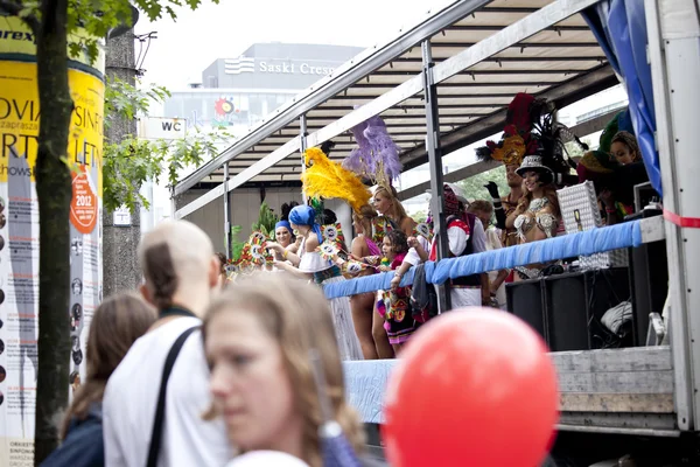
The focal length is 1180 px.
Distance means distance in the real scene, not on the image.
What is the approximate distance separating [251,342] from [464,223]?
7492 millimetres

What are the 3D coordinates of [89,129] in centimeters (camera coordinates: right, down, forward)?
(-171, -69, 773)

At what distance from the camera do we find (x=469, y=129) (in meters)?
13.6

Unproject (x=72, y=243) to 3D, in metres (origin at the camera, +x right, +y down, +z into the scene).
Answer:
(-1.79, 0.06, 7.62)

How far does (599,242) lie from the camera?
7.19 m

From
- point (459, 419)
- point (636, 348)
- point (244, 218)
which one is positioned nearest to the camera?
point (459, 419)

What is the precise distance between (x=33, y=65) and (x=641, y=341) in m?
4.17

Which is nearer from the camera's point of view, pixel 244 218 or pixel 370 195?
pixel 370 195

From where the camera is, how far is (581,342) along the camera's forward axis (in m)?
7.79

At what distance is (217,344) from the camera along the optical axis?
2.36 meters

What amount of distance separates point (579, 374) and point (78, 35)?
3789mm

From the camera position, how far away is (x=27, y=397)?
7348mm

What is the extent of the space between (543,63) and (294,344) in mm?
9220

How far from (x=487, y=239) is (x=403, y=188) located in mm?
5606

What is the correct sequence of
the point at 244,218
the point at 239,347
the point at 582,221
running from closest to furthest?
the point at 239,347, the point at 582,221, the point at 244,218

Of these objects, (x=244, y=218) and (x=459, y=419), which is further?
(x=244, y=218)

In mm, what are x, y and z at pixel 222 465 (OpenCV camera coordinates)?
(-365, 662, 3369)

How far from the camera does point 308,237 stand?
12312 mm

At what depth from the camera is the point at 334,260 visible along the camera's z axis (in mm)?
11938

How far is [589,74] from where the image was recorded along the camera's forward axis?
11.6 metres

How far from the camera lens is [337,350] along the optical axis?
240cm

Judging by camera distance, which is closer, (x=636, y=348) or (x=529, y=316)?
(x=636, y=348)

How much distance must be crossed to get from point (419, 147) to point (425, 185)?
708 millimetres
